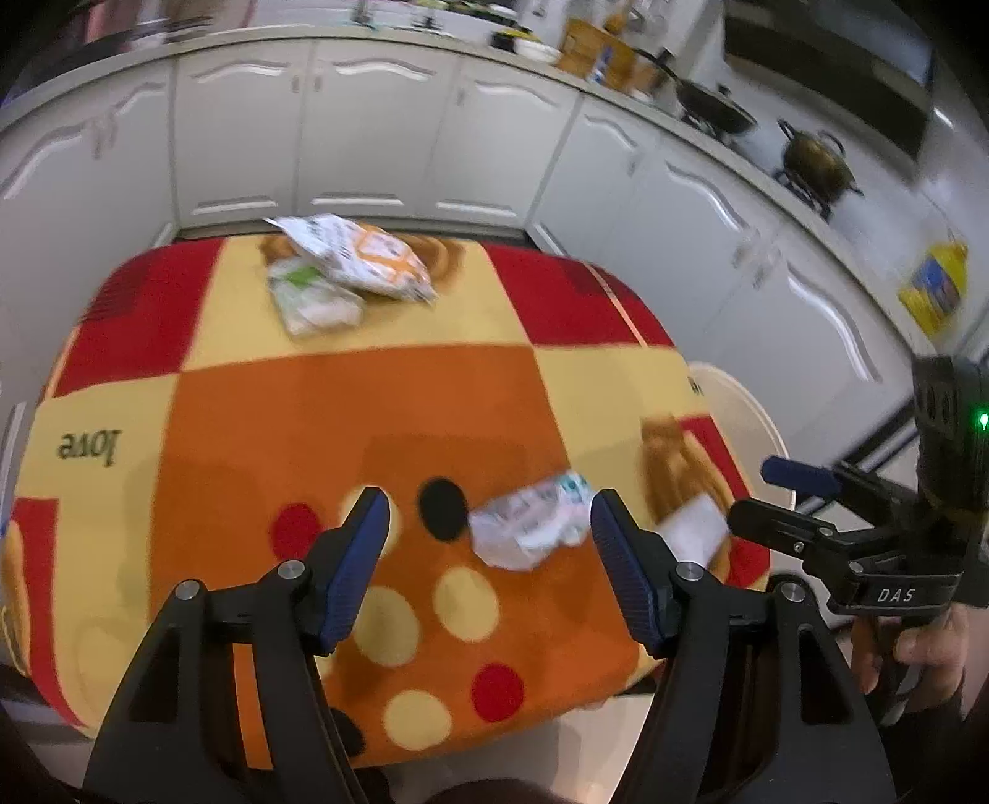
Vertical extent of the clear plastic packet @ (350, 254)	6.5 centimeters
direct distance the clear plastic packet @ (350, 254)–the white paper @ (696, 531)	29.0 centimeters
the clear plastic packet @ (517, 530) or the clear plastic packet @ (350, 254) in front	The clear plastic packet @ (517, 530)
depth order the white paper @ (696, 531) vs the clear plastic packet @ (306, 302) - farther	The clear plastic packet
